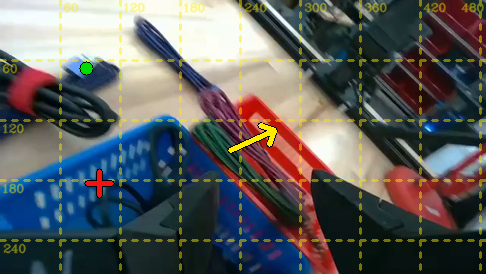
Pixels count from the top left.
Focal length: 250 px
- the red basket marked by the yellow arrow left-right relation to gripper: right
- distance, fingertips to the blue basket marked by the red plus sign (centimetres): 11.8
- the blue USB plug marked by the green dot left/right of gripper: left
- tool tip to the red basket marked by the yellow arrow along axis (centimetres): 16.6
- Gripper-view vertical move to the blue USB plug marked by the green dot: up
